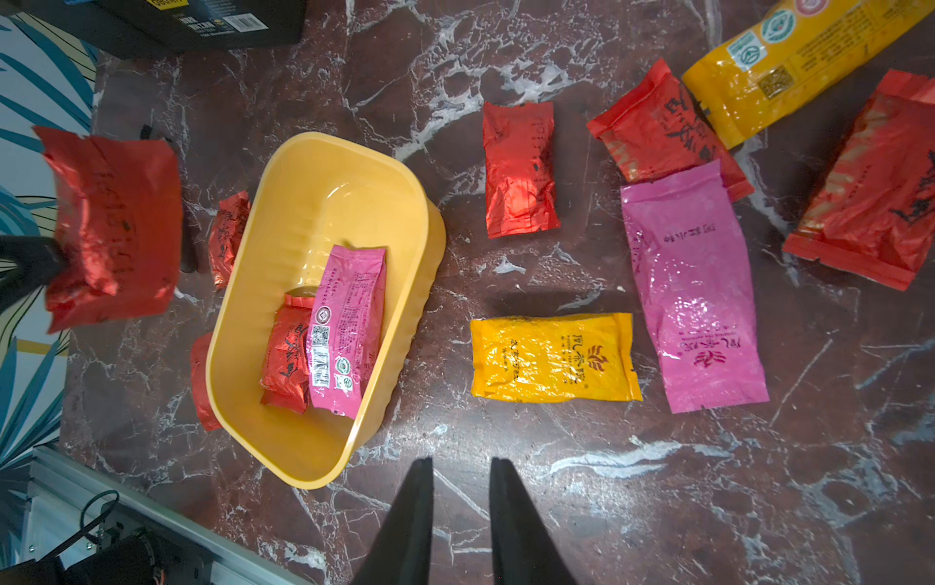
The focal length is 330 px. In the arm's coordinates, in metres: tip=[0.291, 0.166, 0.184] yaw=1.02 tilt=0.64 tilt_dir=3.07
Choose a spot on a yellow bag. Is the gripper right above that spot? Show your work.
Yellow bag: at (556, 358)
Spot straight below the gripper: (526, 386)
Offset right in the image ≈ 0.020 m
Offset up in the image ≈ 0.018 m
Image right, in the arm's axes = (cos(yaw), sin(yaw)) = (cos(1.02), sin(1.02)) = (0.523, 0.852)
Image up, in the arm's axes = (-sin(yaw), cos(yaw)) = (-0.852, 0.523)
Move = offset right × image right + offset up × image up = 0.020 × (0.523, 0.852) + 0.018 × (-0.852, 0.523) = (-0.005, 0.026) m
Goal = tip + move = (0.291, 0.166) + (-0.005, 0.026) = (0.286, 0.192) m
Distance to move = √((-0.005)² + 0.026²) = 0.026 m
Lined up (within 0.02 m)? 0.026 ≥ 0.02, so no
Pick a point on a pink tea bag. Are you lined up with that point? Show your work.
Pink tea bag: at (689, 259)
Spot straight below the gripper: (526, 386)
Offset right in the image ≈ 0.097 m
Offset up in the image ≈ 0.076 m
Image right, in the arm's axes = (cos(yaw), sin(yaw)) = (cos(1.02), sin(1.02)) = (0.523, 0.852)
Image up, in the arm's axes = (-sin(yaw), cos(yaw)) = (-0.852, 0.523)
Move = offset right × image right + offset up × image up = 0.097 × (0.523, 0.852) + 0.076 × (-0.852, 0.523) = (-0.014, 0.122) m
Goal = tip + move = (0.291, 0.166) + (-0.014, 0.122) = (0.277, 0.288) m
Distance to move = √((-0.014)² + 0.122²) = 0.123 m
Lined up (within 0.02 m)? 0.123 ≥ 0.02, so no
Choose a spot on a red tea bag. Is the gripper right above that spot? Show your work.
Red tea bag: at (657, 139)
Spot straight below the gripper: (526, 386)
Offset right in the image ≈ 0.084 m
Offset up in the image ≈ 0.149 m
Image right, in the arm's axes = (cos(yaw), sin(yaw)) = (cos(1.02), sin(1.02)) = (0.523, 0.852)
Image up, in the arm's axes = (-sin(yaw), cos(yaw)) = (-0.852, 0.523)
Move = offset right × image right + offset up × image up = 0.084 × (0.523, 0.852) + 0.149 × (-0.852, 0.523) = (-0.083, 0.149) m
Goal = tip + move = (0.291, 0.166) + (-0.083, 0.149) = (0.208, 0.315) m
Distance to move = √((-0.083)² + 0.149²) = 0.171 m
Lined up (within 0.02 m)? 0.171 ≥ 0.02, so no
